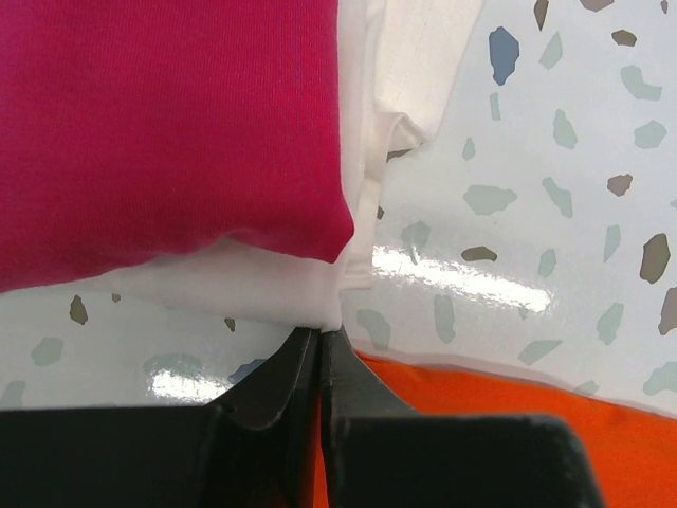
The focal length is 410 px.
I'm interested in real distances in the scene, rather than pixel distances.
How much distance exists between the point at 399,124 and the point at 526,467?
118 millimetres

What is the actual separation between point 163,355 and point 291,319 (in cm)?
5.7

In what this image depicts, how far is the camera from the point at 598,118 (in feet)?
0.533

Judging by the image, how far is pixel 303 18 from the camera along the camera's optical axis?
9.9 centimetres

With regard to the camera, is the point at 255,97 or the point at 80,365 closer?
the point at 255,97

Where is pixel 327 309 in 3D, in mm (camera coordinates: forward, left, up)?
(129, 6, -16)

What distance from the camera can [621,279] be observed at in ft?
0.544

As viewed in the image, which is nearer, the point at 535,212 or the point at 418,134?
the point at 418,134

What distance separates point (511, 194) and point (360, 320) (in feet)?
0.251

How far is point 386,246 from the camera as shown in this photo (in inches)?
6.16

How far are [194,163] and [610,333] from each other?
169 mm

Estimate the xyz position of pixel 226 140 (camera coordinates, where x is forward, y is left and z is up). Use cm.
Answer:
(8.8, 2.5, 2.5)

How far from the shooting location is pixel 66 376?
0.485ft

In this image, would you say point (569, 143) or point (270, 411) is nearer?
point (270, 411)

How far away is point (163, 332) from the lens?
0.150m

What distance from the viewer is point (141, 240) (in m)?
0.089

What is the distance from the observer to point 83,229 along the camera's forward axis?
83 millimetres

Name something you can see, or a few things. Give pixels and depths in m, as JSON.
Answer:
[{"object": "white t-shirt", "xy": [275, 291], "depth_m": 0.126}, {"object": "magenta t-shirt", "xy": [158, 127], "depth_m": 0.084}]
